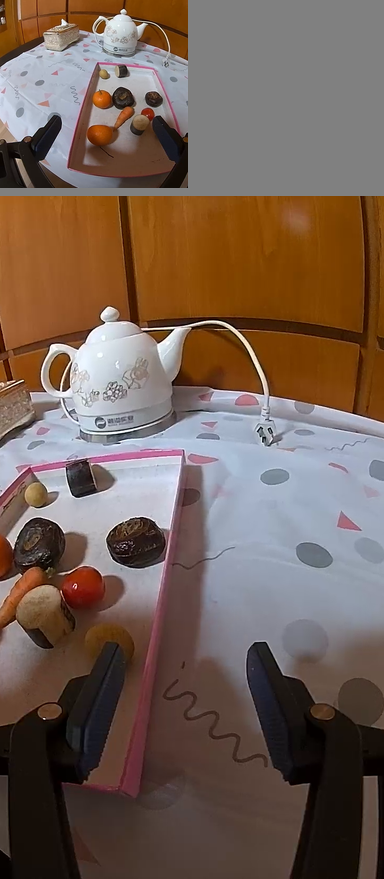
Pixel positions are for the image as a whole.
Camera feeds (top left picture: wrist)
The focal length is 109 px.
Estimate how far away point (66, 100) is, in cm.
23.9
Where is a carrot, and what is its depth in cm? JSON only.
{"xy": [124, 116], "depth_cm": 19.8}
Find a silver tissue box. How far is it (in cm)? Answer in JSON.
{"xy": [61, 39], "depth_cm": 42.7}
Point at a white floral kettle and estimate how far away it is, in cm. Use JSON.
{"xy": [121, 37], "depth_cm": 38.1}
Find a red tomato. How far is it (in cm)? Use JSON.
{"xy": [147, 113], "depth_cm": 19.7}
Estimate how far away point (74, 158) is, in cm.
13.8
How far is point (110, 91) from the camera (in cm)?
27.1
